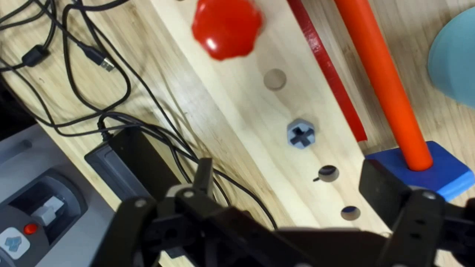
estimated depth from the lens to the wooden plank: 18 cm
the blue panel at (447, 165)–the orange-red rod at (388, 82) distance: 9 cm
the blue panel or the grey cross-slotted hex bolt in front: The grey cross-slotted hex bolt
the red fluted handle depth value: 9 cm
